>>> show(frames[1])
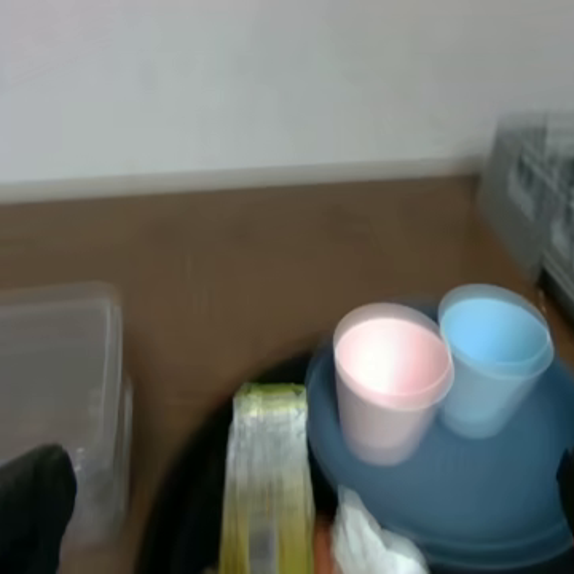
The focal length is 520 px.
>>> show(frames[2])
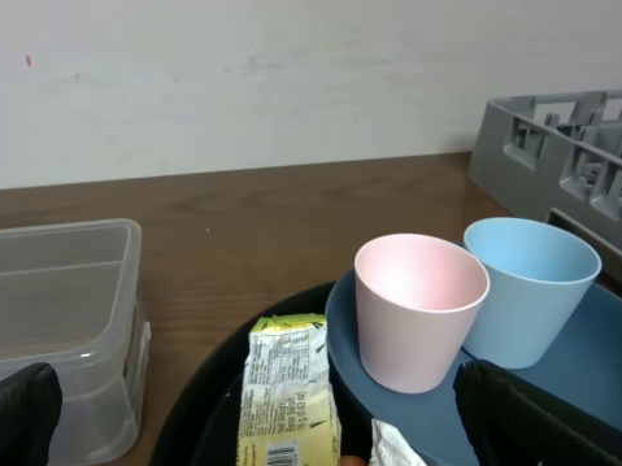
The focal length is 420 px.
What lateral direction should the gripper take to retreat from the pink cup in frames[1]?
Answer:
left
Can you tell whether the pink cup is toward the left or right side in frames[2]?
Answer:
right
